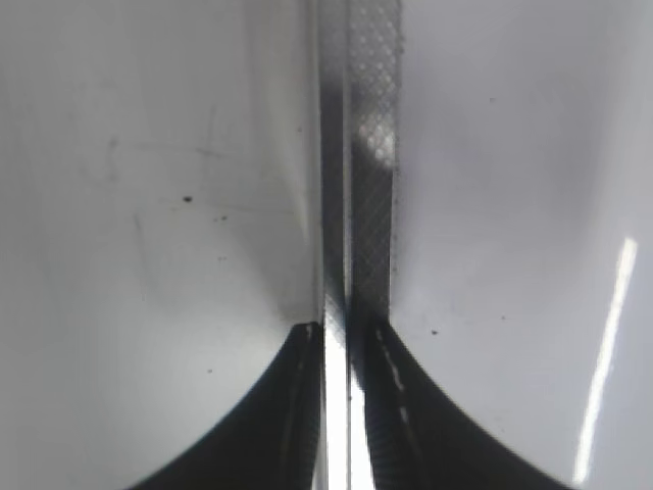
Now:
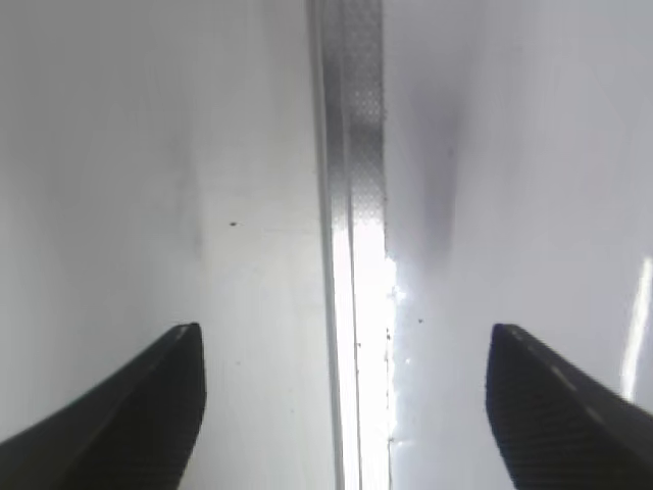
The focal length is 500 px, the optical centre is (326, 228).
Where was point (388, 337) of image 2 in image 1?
hidden
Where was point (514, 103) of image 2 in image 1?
[581, 36]
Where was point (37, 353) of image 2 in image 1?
out of view
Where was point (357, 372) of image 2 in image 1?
[352, 394]
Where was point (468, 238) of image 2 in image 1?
[505, 223]
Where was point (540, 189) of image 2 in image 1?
[605, 158]
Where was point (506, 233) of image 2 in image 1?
[556, 217]
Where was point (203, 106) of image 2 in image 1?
[138, 29]
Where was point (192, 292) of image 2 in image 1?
[132, 292]
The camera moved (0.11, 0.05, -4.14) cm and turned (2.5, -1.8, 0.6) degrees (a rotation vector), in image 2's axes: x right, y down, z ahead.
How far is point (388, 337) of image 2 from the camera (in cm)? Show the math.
In image 1: hidden, so can't triangulate
Depth by eye ≈ 16.8 cm
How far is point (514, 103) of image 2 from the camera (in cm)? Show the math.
In image 1: (581, 36)
Lens distortion: small
Corrected for the turn = (581, 36) rotated by (-2.5, 1.8, -0.6) degrees = (595, 55)
Shift in x = 595 - 514 = 81 px
Pixels from centre = 595 - 326 = 269 px
Depth = (focal length × move right - pixels from centre × move ahead) / shift = (500 × 0.11 - 269 × (-4.14)) / 81 = (55 - (-1113.66)) / 81 = 1168.66 / 81 = 14.4 cm
